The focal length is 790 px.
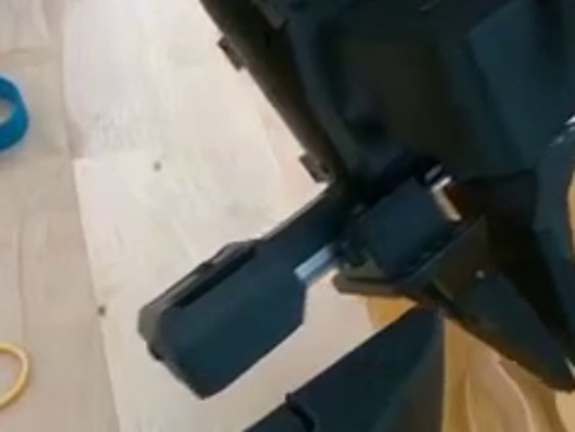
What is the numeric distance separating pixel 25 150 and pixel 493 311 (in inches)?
10.72

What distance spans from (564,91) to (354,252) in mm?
74

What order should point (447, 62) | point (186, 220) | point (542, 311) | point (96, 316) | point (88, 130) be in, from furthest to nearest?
1. point (88, 130)
2. point (186, 220)
3. point (96, 316)
4. point (542, 311)
5. point (447, 62)

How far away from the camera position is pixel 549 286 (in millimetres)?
224

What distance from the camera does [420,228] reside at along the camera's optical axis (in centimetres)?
20.9

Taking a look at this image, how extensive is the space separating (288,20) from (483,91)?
59mm

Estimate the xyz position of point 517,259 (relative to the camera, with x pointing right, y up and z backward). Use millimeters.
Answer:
(68, -13, -226)

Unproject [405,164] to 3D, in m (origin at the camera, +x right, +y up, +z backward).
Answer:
(0.031, 0.013, -0.207)

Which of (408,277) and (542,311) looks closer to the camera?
(408,277)

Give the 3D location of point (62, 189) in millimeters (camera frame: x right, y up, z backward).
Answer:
(-100, 13, -401)

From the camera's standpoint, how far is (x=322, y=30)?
0.198 metres

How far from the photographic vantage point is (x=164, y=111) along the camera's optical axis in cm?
43.7

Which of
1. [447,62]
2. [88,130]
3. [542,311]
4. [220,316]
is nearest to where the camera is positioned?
[447,62]

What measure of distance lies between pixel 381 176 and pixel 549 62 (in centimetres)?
6.0

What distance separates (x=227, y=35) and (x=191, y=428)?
0.166 meters

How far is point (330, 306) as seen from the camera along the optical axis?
353 mm

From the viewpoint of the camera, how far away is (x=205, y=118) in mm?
432

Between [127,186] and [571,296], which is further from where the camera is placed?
[127,186]

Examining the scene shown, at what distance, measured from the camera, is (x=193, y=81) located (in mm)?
451

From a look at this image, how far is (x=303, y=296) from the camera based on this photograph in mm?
194

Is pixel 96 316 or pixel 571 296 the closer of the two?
pixel 571 296

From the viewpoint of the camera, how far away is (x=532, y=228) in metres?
0.216

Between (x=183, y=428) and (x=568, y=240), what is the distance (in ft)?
0.560
